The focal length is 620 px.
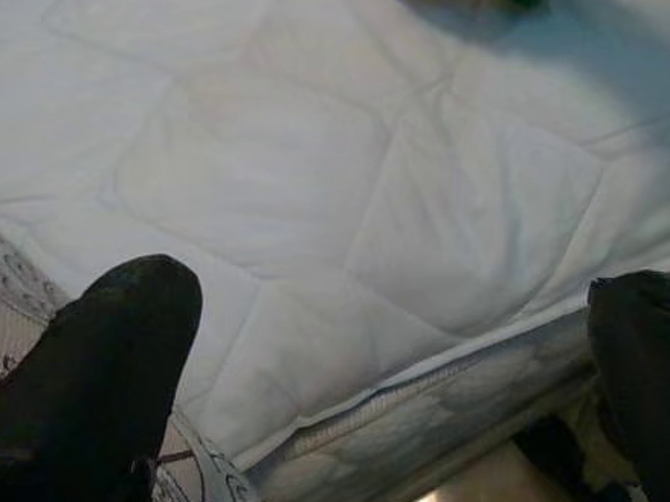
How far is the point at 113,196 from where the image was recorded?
0.307 metres

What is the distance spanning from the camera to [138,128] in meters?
0.322

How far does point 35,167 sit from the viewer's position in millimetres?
316

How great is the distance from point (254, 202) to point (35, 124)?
0.418 ft

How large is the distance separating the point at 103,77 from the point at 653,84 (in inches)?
11.69

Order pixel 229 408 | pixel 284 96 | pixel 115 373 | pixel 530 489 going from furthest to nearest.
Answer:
pixel 530 489 > pixel 284 96 > pixel 229 408 > pixel 115 373

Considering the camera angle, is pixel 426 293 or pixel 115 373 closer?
pixel 115 373

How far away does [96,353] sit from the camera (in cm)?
7.1

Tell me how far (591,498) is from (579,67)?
0.619m

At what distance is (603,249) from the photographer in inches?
12.94

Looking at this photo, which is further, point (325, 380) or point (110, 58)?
point (110, 58)

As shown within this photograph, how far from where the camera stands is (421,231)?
309 millimetres

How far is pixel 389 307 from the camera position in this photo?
0.306m

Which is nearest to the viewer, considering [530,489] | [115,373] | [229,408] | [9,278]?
[115,373]

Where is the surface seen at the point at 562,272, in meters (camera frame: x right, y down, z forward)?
(0.119, 0.011, 0.327)

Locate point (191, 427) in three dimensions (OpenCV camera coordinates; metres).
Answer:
(-0.056, 0.069, 0.244)

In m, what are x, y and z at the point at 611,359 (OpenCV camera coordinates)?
(0.041, 0.016, 0.092)

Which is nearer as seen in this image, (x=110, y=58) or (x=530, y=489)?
(x=110, y=58)

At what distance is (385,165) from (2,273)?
0.178m

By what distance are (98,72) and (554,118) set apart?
0.807 feet

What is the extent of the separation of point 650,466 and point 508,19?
12.01 inches

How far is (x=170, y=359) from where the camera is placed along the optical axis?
8.9cm

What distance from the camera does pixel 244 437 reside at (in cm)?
29.4
